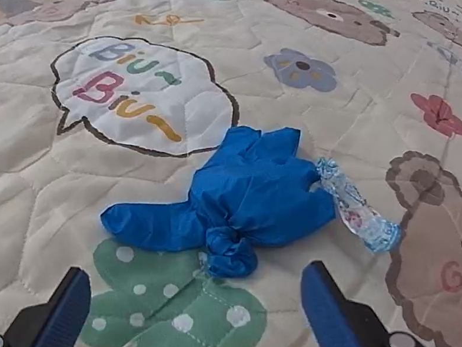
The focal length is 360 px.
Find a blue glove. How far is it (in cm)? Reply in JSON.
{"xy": [252, 194], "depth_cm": 19.4}
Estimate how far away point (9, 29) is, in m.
0.36
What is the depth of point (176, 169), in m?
0.24
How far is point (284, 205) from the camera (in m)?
0.19
